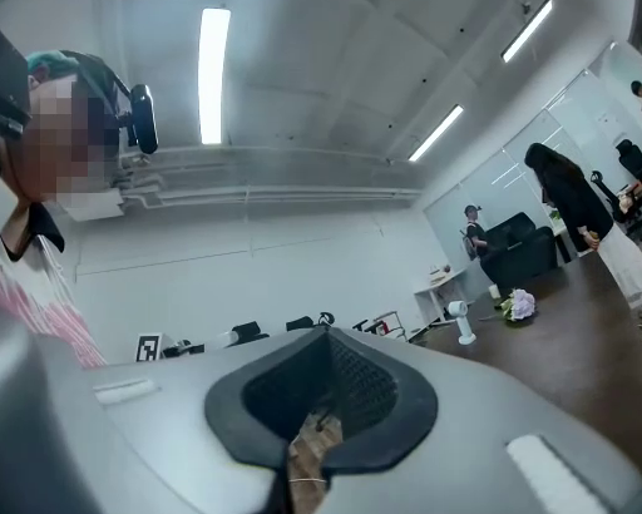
Operator: I'd like to know which is nearer the camera: the fan at (465,324) or the surface at (355,192).
Robot: That's the fan at (465,324).
Operator: I'd like to know which is nearer the camera: the surface at (403,182) or the surface at (172,304).
Robot: That's the surface at (172,304).
Operator: I'd like to know which is nearer the camera: the surface at (499,159) or the surface at (383,183).
Robot: That's the surface at (499,159).
Operator: Looking at this photo, what's the depth of the surface at (203,233) (centimeters)?
Robot: Roughly 247 centimetres from the viewpoint.
Operator: How far is the surface at (443,120) from me, looking through this camera (centimeters)?
Robot: Roughly 208 centimetres from the viewpoint.
Operator: Give an estimate of the distance between the surface at (443,120) and the fan at (465,324). (Unit: centimeters)
Robot: Close to 296 centimetres.
Operator: Between the surface at (172,304) and the surface at (203,233), how far is it (centimeters)?
Robot: ~103 centimetres
